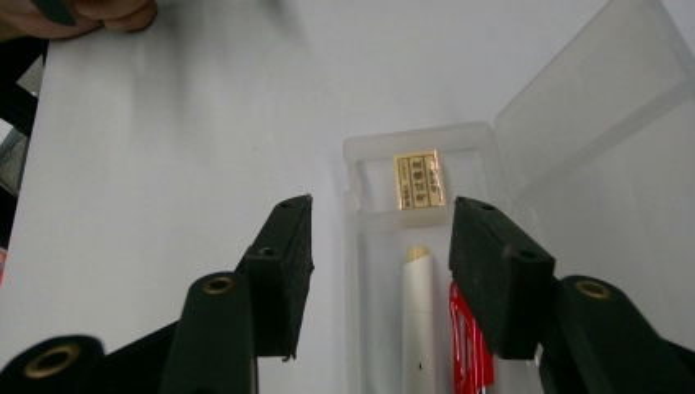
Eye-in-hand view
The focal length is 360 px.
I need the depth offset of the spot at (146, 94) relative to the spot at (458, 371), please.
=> The spot at (146, 94) sits 0.12 m further back.
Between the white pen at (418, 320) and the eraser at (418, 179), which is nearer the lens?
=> I'd say the white pen.
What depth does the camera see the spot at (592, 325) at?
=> Close to 0.06 m.
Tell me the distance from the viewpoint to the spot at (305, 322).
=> That's 0.16 m.
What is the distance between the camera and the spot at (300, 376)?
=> 0.15 m or so.
